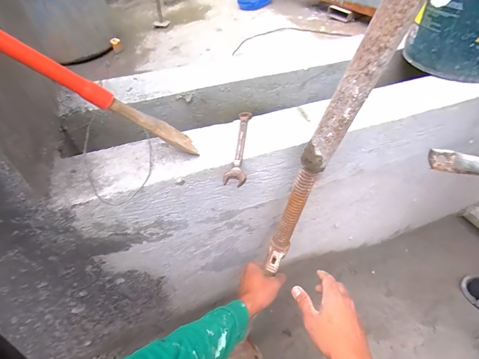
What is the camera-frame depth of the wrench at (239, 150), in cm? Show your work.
Edges: (251, 113), (237, 186)
Physical size across the view ≈ 12.7 cm
Size in the image = sqrt((251 - 237)^2 + (186 - 113)^2) = 74 px
Focal length ≈ 290 px
Depth = focal length * physical size / size in the image = 290 * 12.7 / 74 = 49.8 cm
